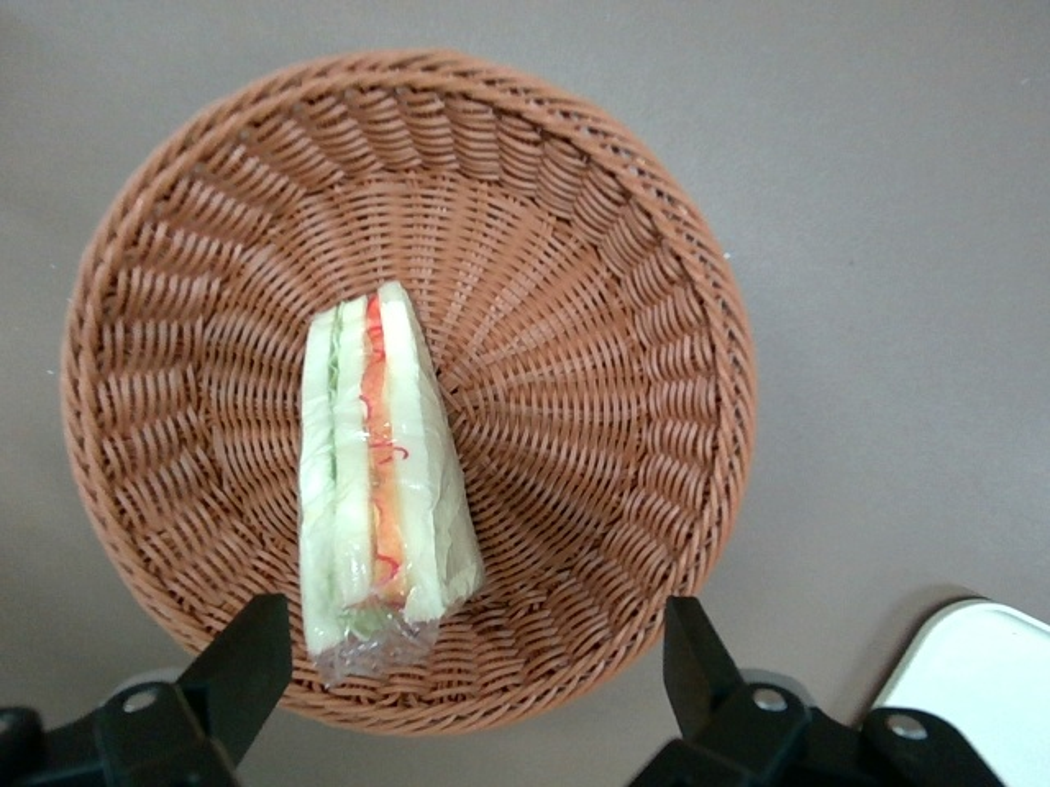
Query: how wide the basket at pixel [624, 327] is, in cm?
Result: 29 centimetres
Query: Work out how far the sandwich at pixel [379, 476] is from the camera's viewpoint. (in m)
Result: 0.23 metres
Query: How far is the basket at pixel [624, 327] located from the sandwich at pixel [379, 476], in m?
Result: 0.14 metres
